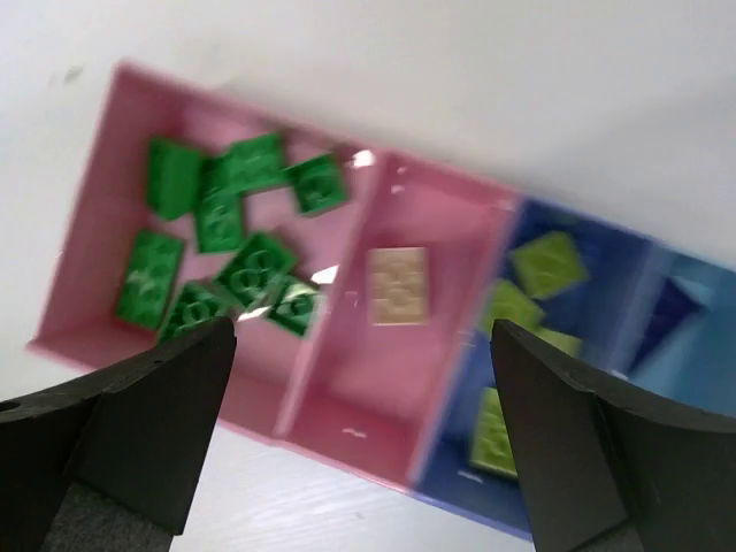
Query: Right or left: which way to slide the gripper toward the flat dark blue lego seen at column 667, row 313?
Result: right
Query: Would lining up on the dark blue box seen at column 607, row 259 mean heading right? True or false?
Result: true
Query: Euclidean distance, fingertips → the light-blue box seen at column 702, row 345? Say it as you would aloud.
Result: two hundred thirty millimetres
